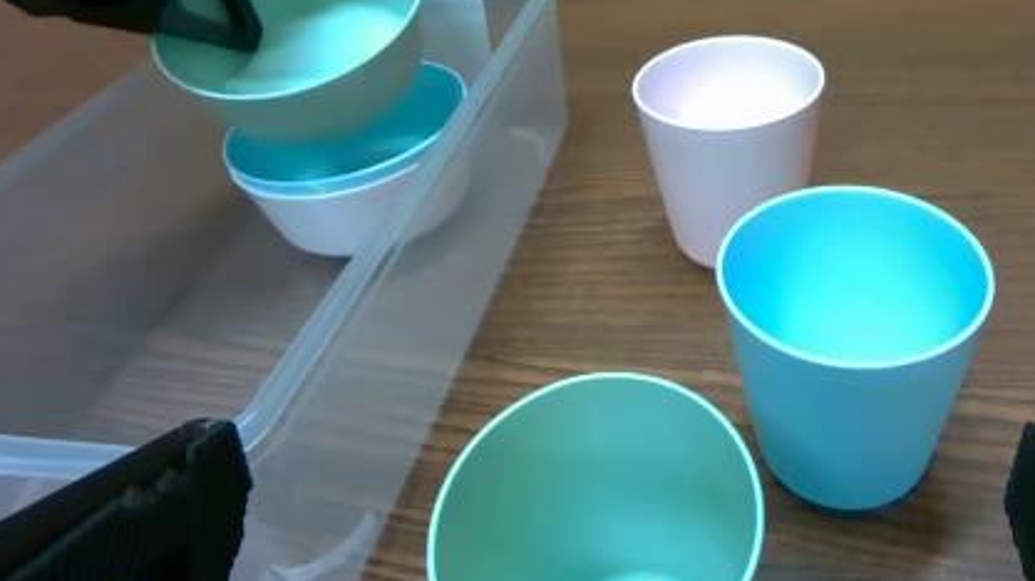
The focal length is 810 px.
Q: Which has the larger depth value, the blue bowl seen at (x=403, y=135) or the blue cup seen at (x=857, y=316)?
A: That would be the blue bowl.
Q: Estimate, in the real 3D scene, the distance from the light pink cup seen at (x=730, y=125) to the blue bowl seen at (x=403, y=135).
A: That's roughly 6.5 in.
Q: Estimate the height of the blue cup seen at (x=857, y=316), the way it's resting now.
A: It's 3.3 in tall.
